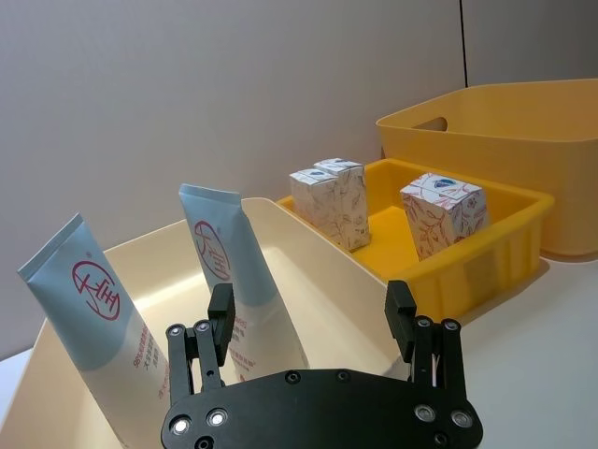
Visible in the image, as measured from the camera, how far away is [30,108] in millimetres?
371

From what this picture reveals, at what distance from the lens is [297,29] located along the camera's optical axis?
447 millimetres

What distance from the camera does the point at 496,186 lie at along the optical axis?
1.139 feet

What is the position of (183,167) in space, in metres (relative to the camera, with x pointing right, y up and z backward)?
(-0.139, 0.071, -0.446)

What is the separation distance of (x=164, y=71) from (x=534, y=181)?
0.39 metres

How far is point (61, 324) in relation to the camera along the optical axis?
174mm

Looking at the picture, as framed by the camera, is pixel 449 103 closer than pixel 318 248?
No

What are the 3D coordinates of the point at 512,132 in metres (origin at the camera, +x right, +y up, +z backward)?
(0.314, 0.137, -0.533)

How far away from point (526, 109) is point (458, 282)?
35.8 cm

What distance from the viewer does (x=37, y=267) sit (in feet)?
0.55

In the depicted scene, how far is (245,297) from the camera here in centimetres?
20.1

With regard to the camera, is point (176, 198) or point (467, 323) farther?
point (176, 198)

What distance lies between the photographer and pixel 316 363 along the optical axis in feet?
0.98

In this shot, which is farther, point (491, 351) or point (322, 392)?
point (491, 351)

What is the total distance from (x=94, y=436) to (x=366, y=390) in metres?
0.27

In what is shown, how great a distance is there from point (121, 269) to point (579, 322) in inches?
17.97

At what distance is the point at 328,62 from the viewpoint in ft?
1.56

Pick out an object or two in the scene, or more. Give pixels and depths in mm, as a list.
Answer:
- tubes [220, 258]: 206 mm
